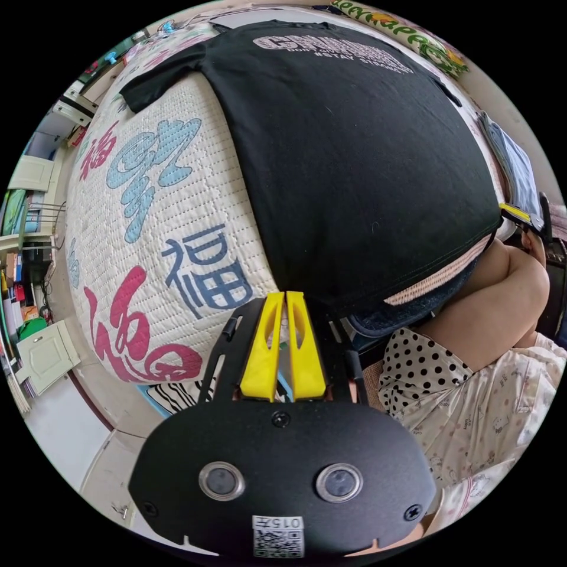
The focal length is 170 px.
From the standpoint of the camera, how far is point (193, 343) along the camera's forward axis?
176mm

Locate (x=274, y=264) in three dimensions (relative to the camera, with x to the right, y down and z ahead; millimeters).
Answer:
(-12, -24, 165)

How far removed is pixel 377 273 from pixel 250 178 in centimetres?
16.6

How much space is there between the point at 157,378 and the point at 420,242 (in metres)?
0.41

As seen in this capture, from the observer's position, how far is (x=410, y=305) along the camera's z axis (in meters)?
0.20

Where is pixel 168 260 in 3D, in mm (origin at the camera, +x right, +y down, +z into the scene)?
(-128, -31, 150)

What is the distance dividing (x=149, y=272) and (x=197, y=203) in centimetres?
9.4

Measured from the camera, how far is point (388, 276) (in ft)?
0.55

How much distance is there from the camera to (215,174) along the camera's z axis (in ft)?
0.48

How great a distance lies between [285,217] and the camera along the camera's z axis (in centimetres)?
15.1

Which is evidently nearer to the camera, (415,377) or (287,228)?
(287,228)

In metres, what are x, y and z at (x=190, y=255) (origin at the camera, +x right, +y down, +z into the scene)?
(-0.101, -0.035, 0.155)

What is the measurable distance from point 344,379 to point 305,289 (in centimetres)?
11.7

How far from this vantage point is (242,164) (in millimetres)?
137

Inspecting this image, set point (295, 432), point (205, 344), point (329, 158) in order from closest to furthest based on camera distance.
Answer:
point (295, 432) < point (329, 158) < point (205, 344)

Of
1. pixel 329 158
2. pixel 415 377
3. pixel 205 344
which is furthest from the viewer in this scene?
pixel 415 377

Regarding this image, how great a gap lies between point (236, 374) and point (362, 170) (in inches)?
8.24

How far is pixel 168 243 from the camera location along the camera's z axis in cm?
14.9

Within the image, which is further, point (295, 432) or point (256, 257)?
point (256, 257)

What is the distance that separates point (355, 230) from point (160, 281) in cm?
21.5

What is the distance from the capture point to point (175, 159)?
0.14 meters

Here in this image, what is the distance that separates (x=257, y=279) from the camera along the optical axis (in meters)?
0.17

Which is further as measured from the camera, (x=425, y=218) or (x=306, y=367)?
(x=425, y=218)
